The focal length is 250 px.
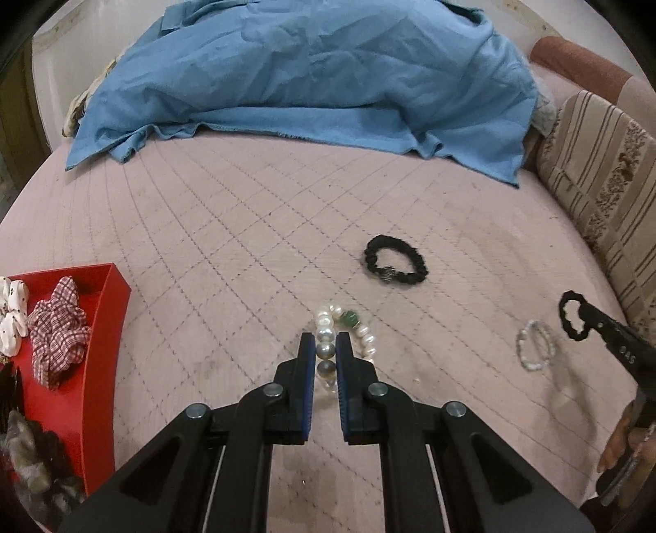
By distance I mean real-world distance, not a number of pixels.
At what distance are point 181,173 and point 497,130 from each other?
1.914ft

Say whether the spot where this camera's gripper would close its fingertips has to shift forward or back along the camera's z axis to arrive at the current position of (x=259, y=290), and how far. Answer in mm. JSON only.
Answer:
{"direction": "forward", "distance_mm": 60}

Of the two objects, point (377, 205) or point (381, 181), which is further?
point (381, 181)

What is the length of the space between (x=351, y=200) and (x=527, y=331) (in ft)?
0.79

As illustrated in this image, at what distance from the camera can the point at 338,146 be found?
351mm

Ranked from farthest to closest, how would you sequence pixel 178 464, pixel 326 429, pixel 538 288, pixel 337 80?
1. pixel 337 80
2. pixel 538 288
3. pixel 326 429
4. pixel 178 464

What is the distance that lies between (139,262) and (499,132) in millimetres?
634

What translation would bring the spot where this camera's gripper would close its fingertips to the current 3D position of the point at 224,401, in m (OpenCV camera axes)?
(-0.065, 0.046, 0.007)

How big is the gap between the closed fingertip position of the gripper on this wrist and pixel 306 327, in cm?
4.9

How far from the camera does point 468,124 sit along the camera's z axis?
38.8 cm

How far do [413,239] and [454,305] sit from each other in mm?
81

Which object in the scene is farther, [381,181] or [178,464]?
[381,181]

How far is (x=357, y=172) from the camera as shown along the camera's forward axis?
30.9 cm

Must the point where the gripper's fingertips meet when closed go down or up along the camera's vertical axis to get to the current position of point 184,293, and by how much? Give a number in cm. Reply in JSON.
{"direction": "up", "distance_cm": 2.0}

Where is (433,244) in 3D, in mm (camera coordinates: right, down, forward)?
(113, -32, 246)

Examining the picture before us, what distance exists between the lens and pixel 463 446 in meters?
0.05

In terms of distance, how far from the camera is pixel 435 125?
0.39 metres

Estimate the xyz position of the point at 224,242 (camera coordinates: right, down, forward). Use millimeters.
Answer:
(-91, -30, 214)

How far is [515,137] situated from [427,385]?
0.53m

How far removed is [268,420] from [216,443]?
2.0 centimetres

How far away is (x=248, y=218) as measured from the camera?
23.5 cm

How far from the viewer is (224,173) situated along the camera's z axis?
0.917ft

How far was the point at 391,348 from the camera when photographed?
0.17 m

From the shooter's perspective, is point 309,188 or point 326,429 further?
point 309,188

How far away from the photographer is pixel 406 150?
1.191 ft

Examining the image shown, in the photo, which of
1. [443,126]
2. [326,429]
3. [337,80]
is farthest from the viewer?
[443,126]

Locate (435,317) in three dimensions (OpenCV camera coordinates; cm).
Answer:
(9.2, 3.5, 19.5)
